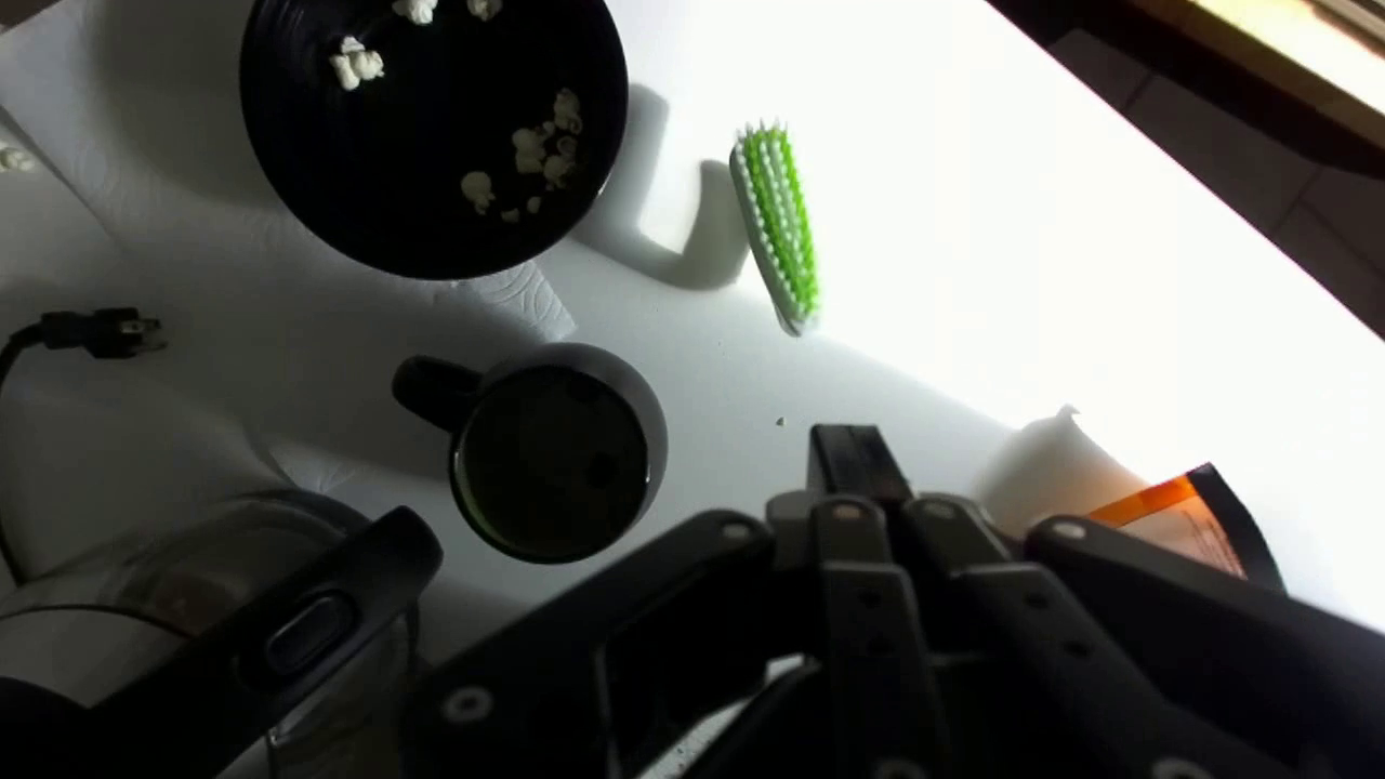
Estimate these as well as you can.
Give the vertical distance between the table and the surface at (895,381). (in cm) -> 0.0cm.
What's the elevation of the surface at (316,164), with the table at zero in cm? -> 3.3cm.
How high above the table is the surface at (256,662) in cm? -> 20.9cm.
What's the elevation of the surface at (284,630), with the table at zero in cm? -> 20.0cm.
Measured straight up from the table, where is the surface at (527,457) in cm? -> 10.0cm.
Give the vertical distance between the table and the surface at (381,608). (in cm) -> 17.4cm.
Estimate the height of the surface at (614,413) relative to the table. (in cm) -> 10.1cm.
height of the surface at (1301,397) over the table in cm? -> 0.0cm.
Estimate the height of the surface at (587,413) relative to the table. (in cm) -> 9.8cm.
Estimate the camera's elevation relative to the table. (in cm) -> 45.4cm.
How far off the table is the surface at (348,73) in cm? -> 1.8cm.
